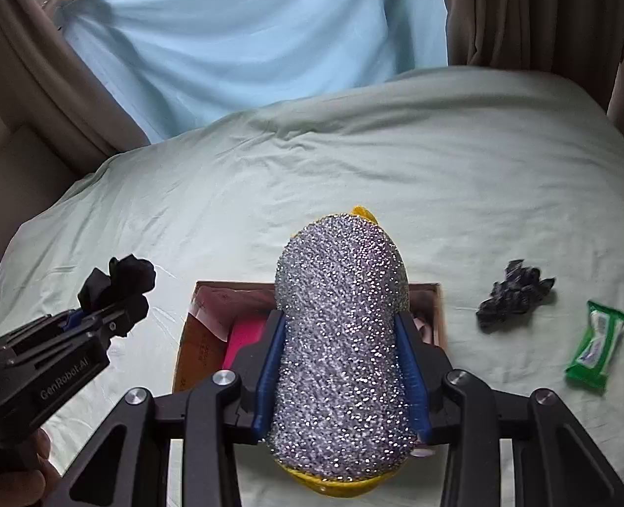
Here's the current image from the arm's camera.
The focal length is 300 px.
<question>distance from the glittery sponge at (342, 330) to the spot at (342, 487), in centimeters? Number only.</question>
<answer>5.3</answer>
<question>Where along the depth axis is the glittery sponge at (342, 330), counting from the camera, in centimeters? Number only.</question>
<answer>10.1</answer>
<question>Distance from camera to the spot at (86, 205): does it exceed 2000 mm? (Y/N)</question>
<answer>N</answer>
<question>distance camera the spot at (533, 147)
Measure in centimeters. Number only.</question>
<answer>41.5</answer>
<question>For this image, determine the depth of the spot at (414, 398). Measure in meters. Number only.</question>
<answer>0.079</answer>
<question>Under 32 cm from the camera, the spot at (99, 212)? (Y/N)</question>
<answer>N</answer>
